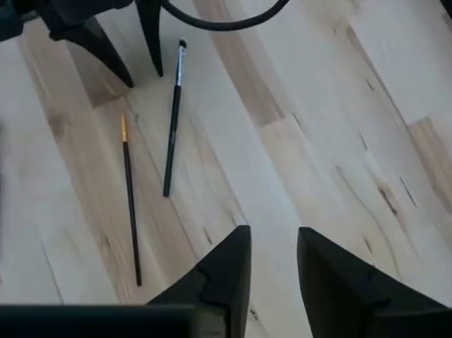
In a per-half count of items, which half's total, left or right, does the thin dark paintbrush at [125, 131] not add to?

Right

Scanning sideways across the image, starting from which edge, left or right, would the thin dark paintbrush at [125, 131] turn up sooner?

Left

